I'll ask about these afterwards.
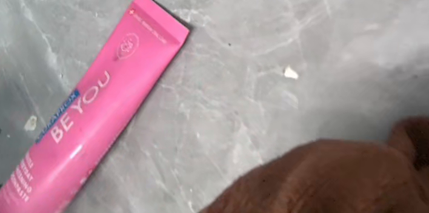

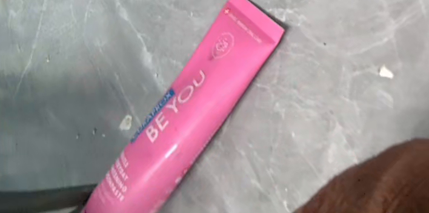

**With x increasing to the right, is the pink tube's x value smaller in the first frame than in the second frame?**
Yes.

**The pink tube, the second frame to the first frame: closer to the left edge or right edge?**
Left edge.

